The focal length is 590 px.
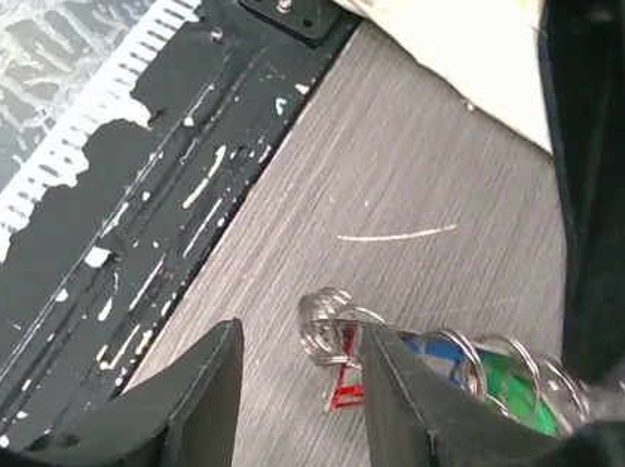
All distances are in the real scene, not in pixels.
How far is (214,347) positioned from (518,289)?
296 mm

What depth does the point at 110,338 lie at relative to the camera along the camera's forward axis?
1.103 feet

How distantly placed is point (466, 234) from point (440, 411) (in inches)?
12.20

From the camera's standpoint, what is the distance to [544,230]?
1.285ft

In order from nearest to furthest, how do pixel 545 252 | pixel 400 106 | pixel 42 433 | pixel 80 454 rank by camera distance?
pixel 80 454, pixel 42 433, pixel 545 252, pixel 400 106

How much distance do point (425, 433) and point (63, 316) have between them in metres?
0.306

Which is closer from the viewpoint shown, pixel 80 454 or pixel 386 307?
pixel 80 454

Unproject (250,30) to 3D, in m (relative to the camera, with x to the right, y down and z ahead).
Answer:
(-0.044, -0.143, 0.420)

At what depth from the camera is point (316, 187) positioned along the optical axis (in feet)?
1.264

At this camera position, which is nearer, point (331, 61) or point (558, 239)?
point (558, 239)

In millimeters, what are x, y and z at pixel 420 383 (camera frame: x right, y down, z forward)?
(19, 26, 100)

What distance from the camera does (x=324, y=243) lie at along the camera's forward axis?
0.372m

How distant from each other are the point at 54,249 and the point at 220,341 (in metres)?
0.261

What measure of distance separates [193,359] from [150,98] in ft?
1.023

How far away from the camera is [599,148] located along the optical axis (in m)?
0.116

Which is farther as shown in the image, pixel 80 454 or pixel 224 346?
pixel 224 346

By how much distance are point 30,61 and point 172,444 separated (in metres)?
0.386

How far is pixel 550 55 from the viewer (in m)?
0.115

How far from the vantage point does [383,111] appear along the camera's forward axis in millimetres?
411

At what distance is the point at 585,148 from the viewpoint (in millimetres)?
117

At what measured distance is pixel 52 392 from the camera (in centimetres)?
32.2

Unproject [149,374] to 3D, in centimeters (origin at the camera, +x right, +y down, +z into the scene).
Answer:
(-9.4, 8.1, 33.1)

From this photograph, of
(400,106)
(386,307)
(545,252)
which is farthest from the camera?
(400,106)
